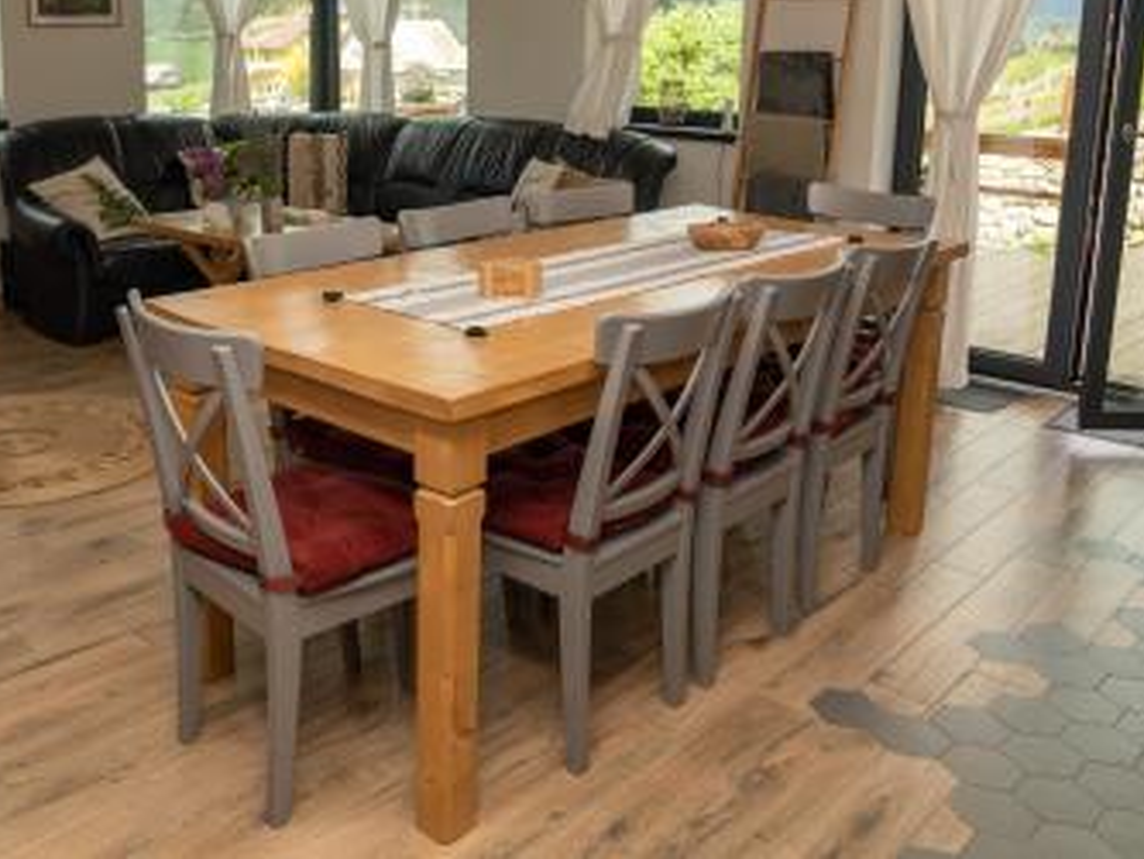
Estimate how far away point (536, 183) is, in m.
5.91
